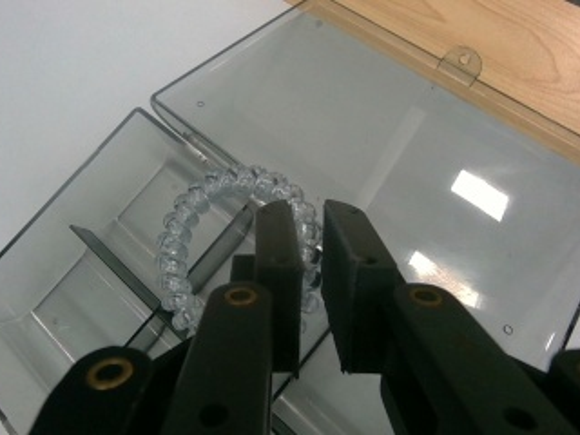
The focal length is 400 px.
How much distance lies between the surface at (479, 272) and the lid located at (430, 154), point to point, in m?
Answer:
0.059 m.
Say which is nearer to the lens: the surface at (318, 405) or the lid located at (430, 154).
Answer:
The surface at (318, 405).
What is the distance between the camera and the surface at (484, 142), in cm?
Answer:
19.4 cm.
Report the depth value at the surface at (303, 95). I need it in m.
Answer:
0.209 m.
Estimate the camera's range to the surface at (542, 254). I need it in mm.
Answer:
178 mm.
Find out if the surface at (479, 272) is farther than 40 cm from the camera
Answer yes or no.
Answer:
No.
